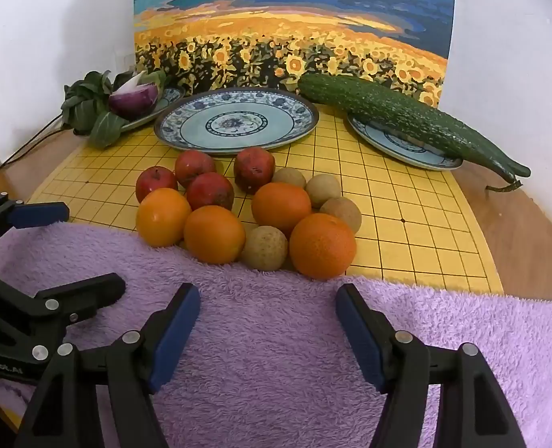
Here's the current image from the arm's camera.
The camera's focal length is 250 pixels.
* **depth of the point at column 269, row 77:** 31.0 cm.
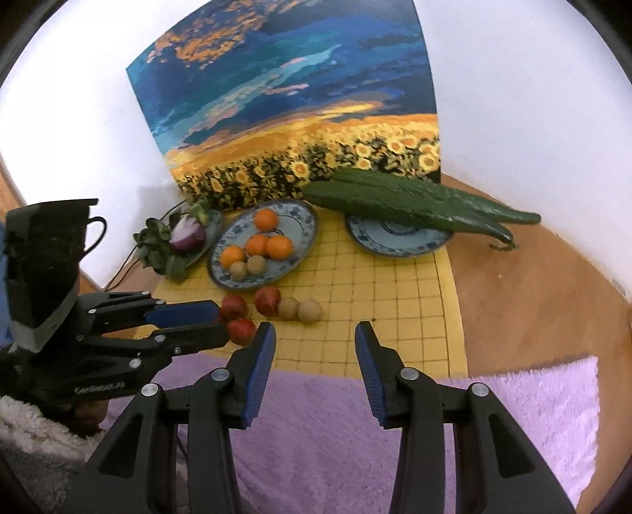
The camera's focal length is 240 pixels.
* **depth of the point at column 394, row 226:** 29.6 cm.
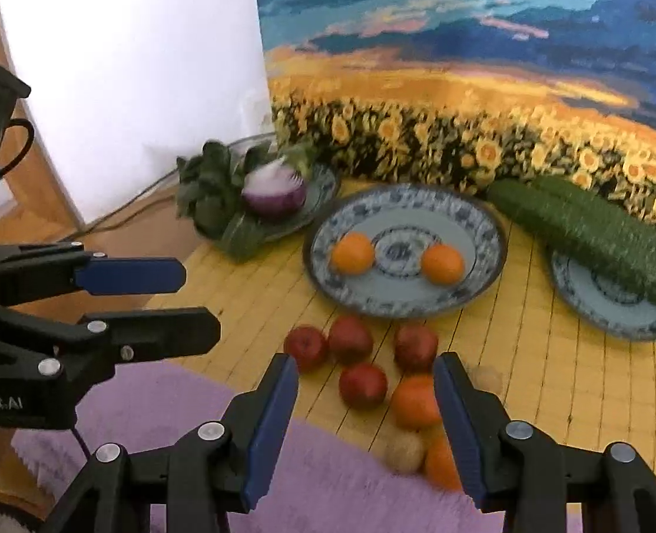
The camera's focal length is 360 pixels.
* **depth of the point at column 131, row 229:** 46.6 cm.
